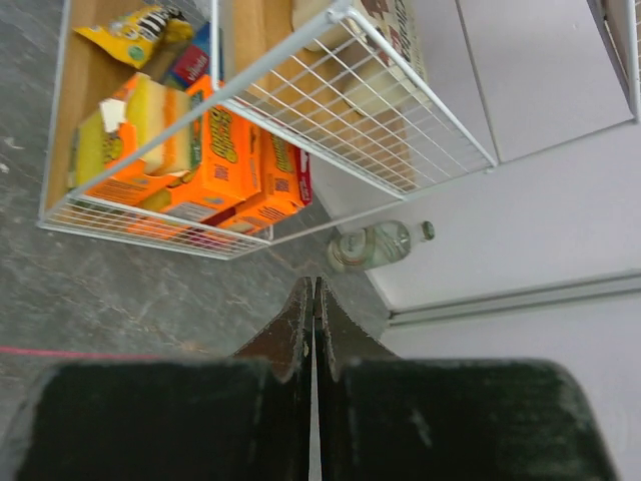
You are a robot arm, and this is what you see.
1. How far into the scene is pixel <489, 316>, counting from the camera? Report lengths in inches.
25.8 inches
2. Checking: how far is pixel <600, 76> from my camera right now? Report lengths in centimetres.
44.9 centimetres
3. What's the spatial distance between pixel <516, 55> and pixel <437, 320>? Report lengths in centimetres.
43.9 centimetres
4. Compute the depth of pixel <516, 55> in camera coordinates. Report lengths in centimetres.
47.1 centimetres
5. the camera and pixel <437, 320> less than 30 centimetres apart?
no
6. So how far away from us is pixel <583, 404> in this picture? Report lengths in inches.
1.2 inches
